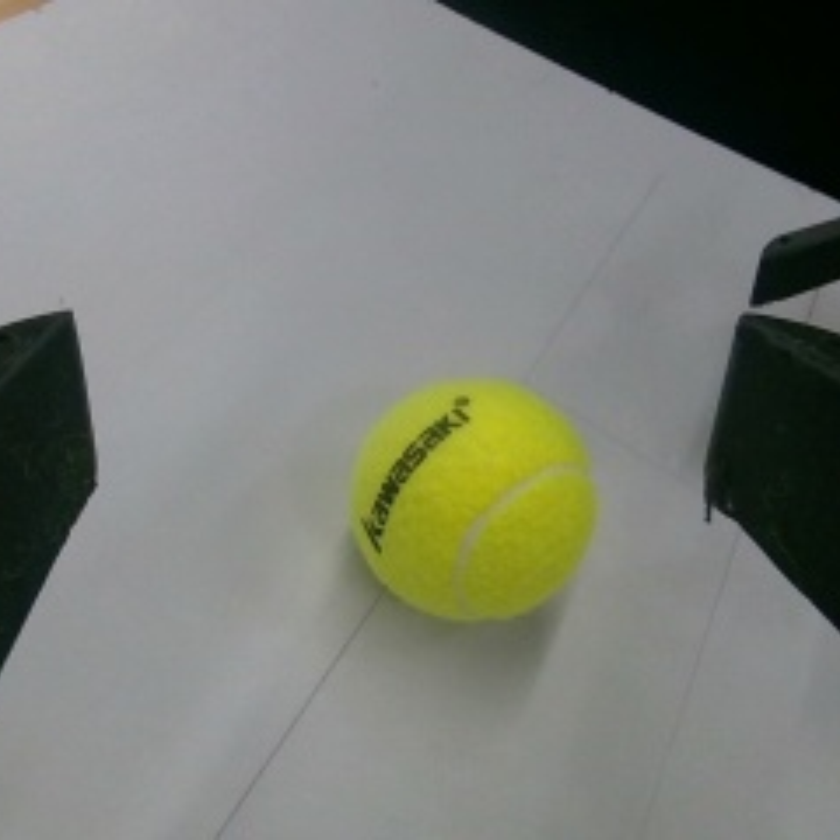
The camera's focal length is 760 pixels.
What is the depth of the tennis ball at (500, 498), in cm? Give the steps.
Actual size ≈ 6.4 cm
Endpoints: (351, 498), (596, 498)
Size in pixels = 596 - 351 = 245 px
Distance = focal length · actual size / size in pixels = 760 · 6.4 / 245 = 19.9 cm
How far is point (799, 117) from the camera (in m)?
0.872
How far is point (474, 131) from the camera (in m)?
0.391
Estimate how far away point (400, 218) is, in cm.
33.6
